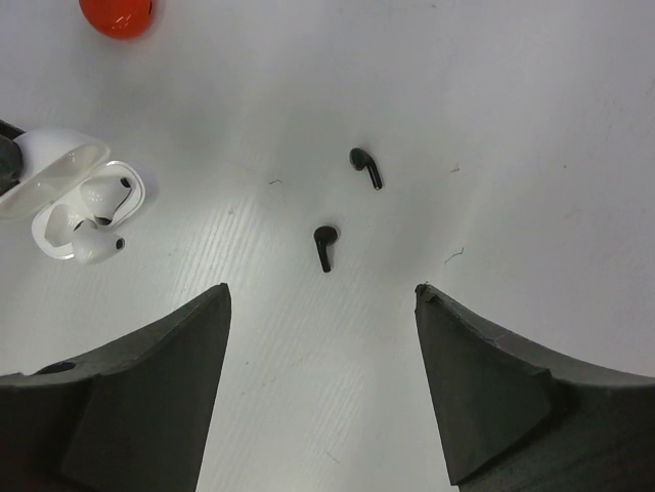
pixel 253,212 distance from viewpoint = 0.288 m.
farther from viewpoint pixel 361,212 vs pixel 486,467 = Pixel 361,212.
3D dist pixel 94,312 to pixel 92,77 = 0.176 m.
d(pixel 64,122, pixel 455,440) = 0.330 m.
